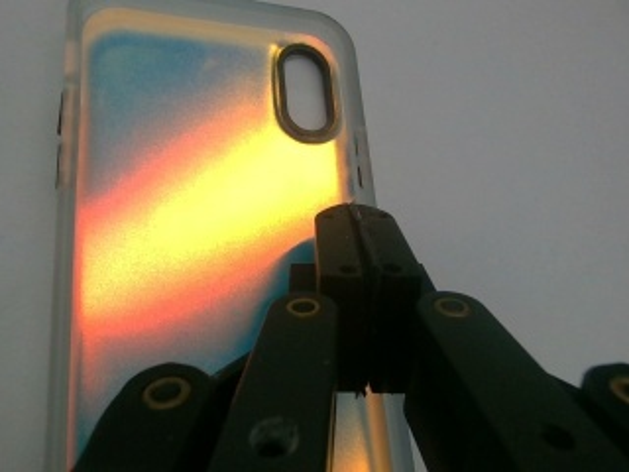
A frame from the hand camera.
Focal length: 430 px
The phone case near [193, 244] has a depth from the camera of 10.4 centimetres.
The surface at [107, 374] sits 9.0 centimetres from the camera.
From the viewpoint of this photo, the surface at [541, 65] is 17.2 centimetres away.
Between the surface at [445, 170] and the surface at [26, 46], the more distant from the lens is the surface at [445, 170].
